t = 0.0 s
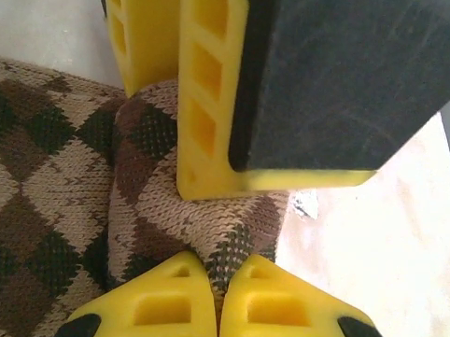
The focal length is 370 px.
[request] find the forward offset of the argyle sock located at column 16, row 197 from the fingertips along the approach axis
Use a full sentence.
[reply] For the fingertips to be even with the argyle sock located at column 16, row 197, the arm must advance 0.3 inches.
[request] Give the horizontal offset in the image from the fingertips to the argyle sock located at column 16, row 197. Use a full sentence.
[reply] Relative to the jaws, the side-to-side position of the argyle sock located at column 16, row 197 is 2.0 inches to the left.
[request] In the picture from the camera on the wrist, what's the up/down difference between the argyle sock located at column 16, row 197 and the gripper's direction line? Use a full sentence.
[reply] The gripper's vertical error to the argyle sock located at column 16, row 197, expressed in its own frame, is 0.7 inches up.
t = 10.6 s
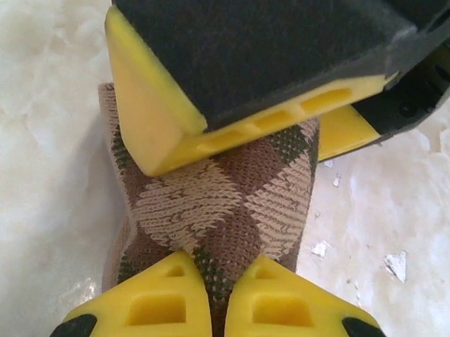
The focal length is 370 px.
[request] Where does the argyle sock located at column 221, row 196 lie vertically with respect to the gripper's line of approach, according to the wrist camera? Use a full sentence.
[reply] Aligning the fingers with the argyle sock located at column 221, row 196, as seen in the wrist camera, takes a vertical move of 0.9 inches up.
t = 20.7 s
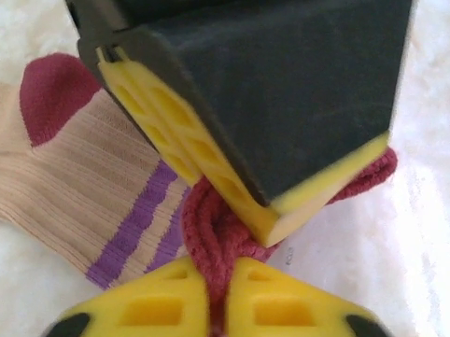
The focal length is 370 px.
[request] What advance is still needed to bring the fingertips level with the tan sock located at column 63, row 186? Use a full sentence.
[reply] To be level with the tan sock located at column 63, row 186, the gripper must still advance 2.8 inches.
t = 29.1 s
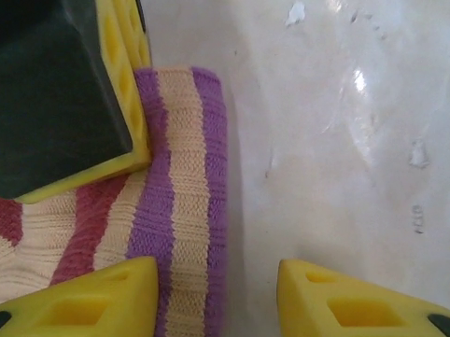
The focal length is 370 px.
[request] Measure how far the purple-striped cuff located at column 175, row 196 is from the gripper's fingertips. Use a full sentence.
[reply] The distance separating the purple-striped cuff located at column 175, row 196 from the fingertips is 1.0 inches.
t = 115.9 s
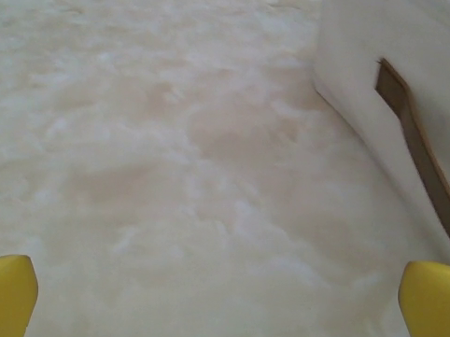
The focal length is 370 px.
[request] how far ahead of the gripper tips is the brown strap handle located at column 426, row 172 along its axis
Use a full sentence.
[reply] The forward offset of the brown strap handle located at column 426, row 172 from the gripper's fingertips along the approach axis is 2.4 inches.
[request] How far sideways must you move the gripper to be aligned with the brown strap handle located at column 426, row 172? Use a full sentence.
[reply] The left/right displacement of the brown strap handle located at column 426, row 172 relative to the tool tip is 3.4 inches to the right.
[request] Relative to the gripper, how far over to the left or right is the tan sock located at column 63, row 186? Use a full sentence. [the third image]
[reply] With respect to the gripper tips, the lateral displacement of the tan sock located at column 63, row 186 is 2.8 inches to the left.
